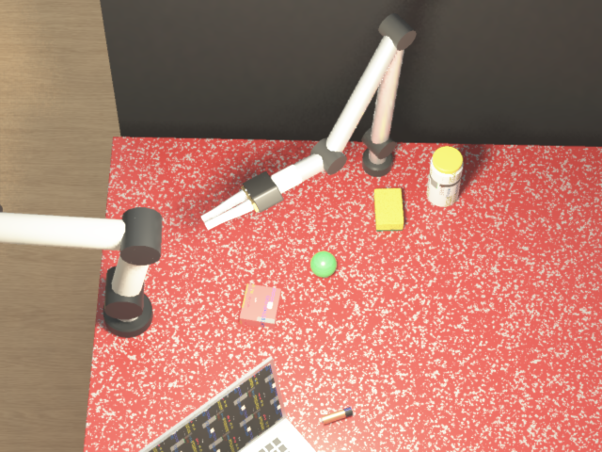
does the sponge at x=388, y=209 sit further than 20 ft away from the lens
Return a boolean. False
What's the camera depth reading for the jar at x=445, y=176? A rough figure will do. 12 ft
What's the range from the camera to the box at x=260, y=306? A rough figure will do. 12 ft
Please tell me the depth of the battery at x=337, y=415 as seen from the camera. A rough figure will do. 11 ft
